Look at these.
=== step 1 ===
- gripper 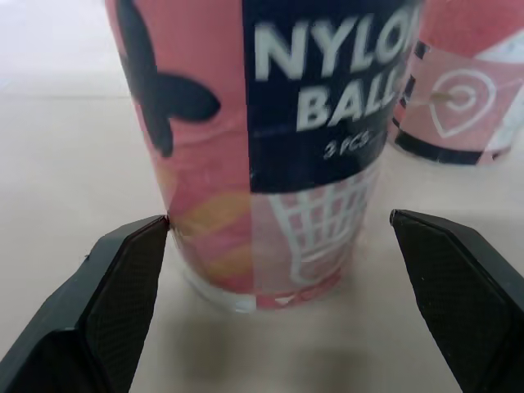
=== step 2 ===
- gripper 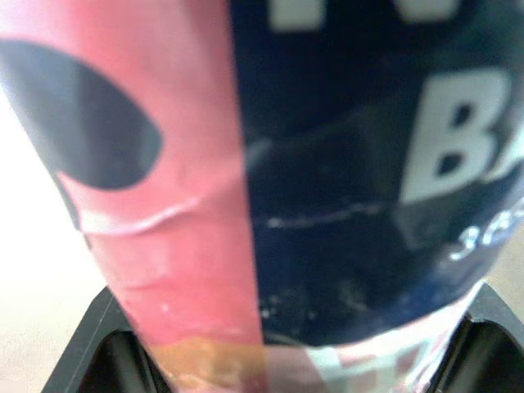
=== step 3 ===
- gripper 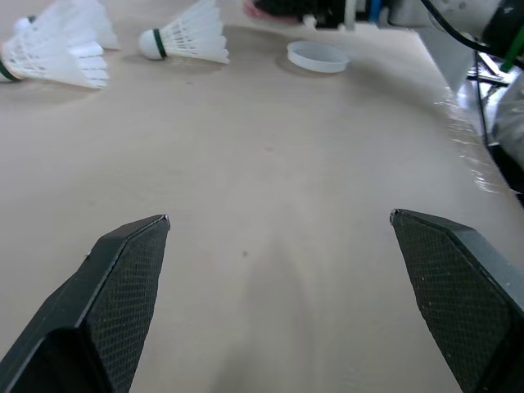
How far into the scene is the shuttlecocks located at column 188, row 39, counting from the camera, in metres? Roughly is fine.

The depth is 0.30 metres.

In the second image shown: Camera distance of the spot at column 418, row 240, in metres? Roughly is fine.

The spot at column 418, row 240 sits about 0.05 metres away.

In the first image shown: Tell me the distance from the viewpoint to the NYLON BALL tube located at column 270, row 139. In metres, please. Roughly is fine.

The NYLON BALL tube located at column 270, row 139 sits about 0.07 metres away.

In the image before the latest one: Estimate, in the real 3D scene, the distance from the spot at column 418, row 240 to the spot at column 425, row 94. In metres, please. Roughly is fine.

It comes to 0.02 metres.

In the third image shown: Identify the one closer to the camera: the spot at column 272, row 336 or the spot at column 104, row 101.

The spot at column 272, row 336 is nearer.

